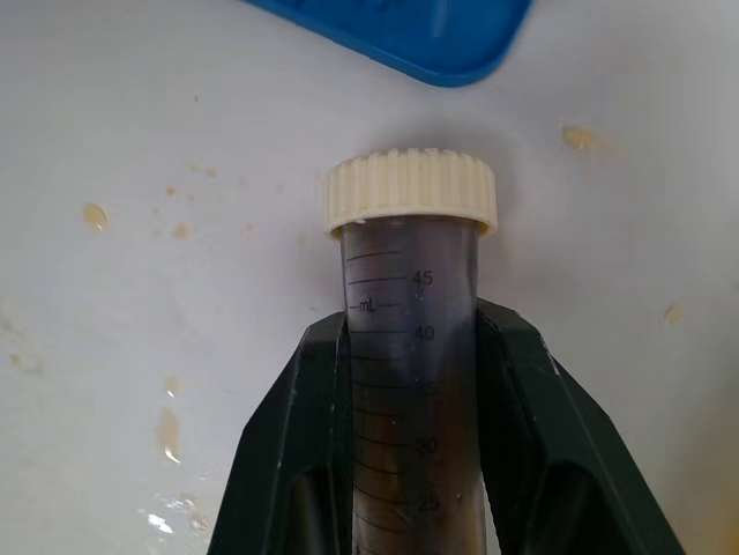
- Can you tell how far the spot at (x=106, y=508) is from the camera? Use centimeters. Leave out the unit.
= 10.8
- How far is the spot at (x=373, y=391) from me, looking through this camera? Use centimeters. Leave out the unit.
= 8.2
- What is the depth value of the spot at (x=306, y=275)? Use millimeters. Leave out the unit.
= 110
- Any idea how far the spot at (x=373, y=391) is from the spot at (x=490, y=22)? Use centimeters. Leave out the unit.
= 9.2
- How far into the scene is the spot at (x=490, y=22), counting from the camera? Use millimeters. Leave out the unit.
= 110
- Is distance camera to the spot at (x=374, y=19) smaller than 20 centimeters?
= yes
